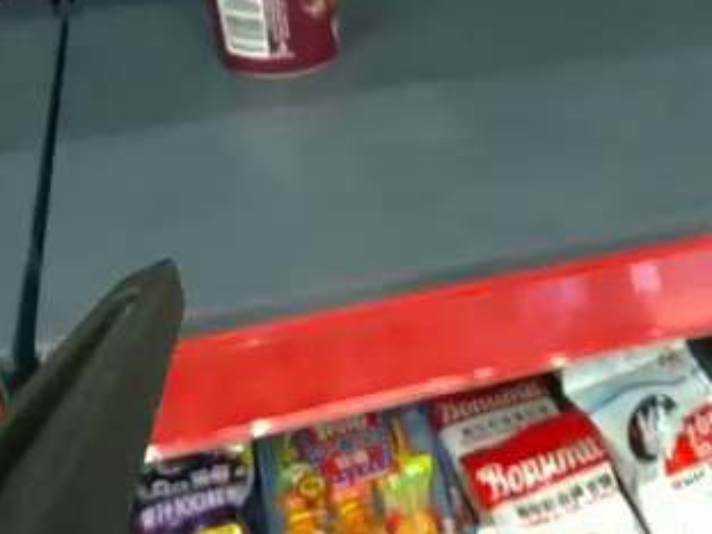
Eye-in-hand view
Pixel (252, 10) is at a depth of 0.38 m.
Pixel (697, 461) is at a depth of 0.62 m.
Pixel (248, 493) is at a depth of 0.66 m.
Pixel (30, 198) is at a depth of 0.33 m.
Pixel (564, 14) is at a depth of 0.44 m.
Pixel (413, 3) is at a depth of 0.46 m.
